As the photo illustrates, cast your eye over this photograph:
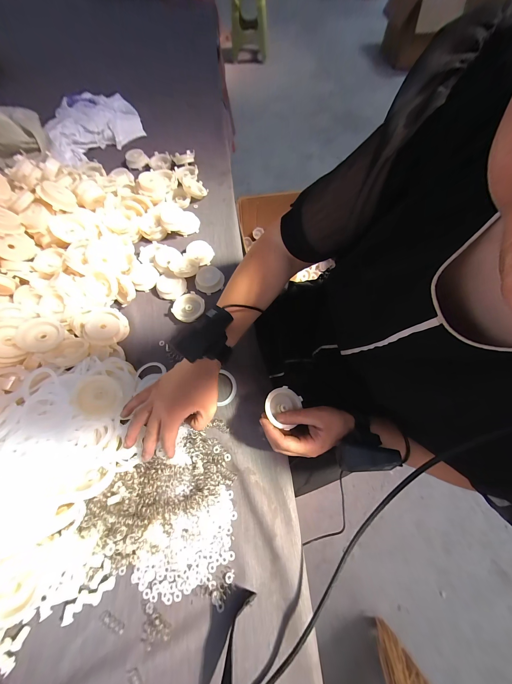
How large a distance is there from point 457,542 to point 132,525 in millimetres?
1233

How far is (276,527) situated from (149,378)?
262mm

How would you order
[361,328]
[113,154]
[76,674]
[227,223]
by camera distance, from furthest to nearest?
[113,154] > [361,328] > [227,223] > [76,674]

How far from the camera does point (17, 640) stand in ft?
0.830

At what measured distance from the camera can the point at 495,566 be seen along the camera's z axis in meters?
0.814

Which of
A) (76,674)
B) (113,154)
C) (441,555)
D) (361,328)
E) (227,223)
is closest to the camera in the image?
(76,674)

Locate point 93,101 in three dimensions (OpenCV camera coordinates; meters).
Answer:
(-0.442, -0.655, 0.601)

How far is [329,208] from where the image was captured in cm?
24.3

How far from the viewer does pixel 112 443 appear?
0.292m

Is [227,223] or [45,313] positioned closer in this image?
[45,313]

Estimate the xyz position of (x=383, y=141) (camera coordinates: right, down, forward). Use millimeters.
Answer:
(110, -172, 190)

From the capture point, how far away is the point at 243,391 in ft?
1.133

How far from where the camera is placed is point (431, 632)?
0.737 m

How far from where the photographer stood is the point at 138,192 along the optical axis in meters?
0.447

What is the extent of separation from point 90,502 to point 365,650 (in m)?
1.083

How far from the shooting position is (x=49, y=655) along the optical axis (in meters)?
0.247

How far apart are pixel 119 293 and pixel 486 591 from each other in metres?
1.490

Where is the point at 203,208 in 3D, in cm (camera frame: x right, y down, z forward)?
(-11.6, -29.8, 49.3)

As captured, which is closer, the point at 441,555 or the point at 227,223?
the point at 227,223

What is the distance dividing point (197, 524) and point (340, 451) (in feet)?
0.677

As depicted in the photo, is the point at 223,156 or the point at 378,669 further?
the point at 378,669

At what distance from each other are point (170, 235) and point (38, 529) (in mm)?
485

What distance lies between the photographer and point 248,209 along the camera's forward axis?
0.969 meters
